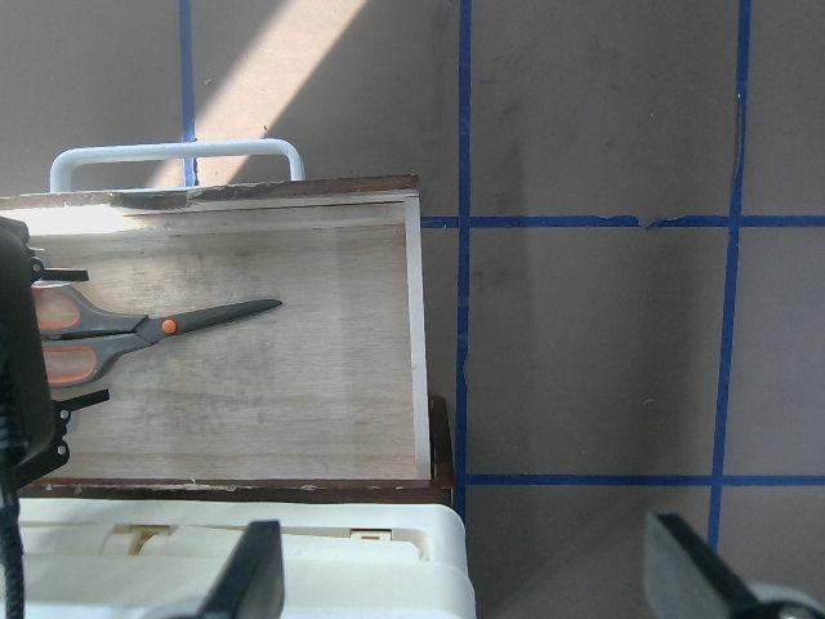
Prompt: Looking at the wrist camera feed, what's the up/down separation between the white bar handle and the gripper's pointing line?
A) down: 13.3 centimeters B) up: 13.3 centimeters
Response: B

Prompt: how far left-right is the white bar handle relative to the hand
A) right: 23.6 centimeters B) left: 23.6 centimeters
Response: B

Prompt: Fingertips to the blade at pixel (x=152, y=329), what's the distance?
A) 144.6 centimeters B) 33.0 centimeters C) 69.1 centimeters
Response: B

